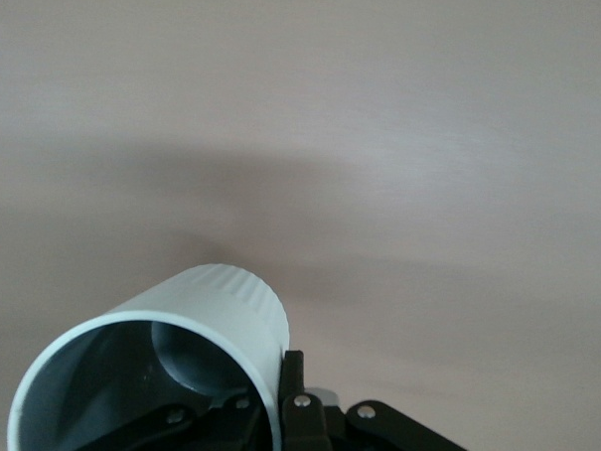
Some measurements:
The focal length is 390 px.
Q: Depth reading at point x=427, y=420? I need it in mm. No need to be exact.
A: 312 millimeters
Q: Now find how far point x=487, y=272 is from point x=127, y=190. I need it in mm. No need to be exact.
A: 278 millimeters
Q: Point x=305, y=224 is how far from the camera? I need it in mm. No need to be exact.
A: 287 millimeters
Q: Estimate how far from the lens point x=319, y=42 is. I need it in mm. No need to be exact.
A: 265 millimeters
